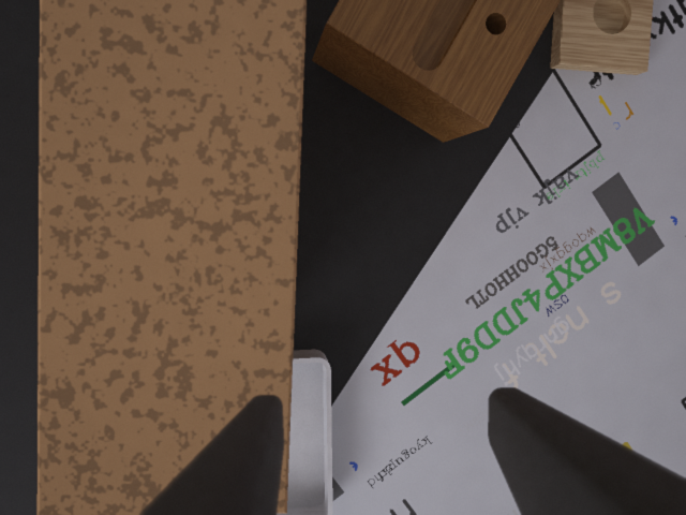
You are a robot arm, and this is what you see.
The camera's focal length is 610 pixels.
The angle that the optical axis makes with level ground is 81°.
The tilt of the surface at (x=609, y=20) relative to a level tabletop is 0°.
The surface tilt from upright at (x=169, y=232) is 90°.
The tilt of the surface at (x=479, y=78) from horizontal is 0°.
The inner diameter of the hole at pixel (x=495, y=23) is 11 mm.
